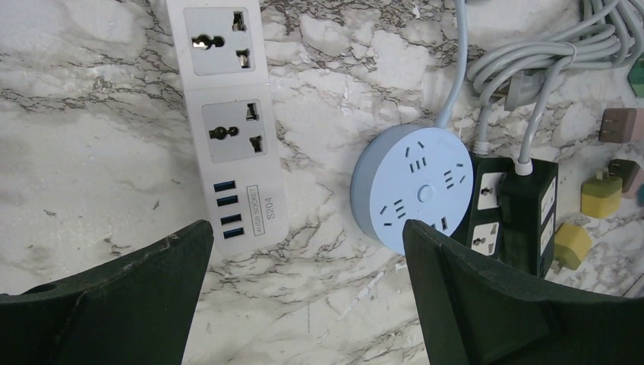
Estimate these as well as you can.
* **more distant: the round blue socket at (416, 186) or point (240, 34):** round blue socket at (416, 186)
* **depth reading for point (620, 42) (centimeters):** 32.4
* **line length the white socket strip at (228, 114) to the round blue socket at (416, 186) (centimeters):** 15.5
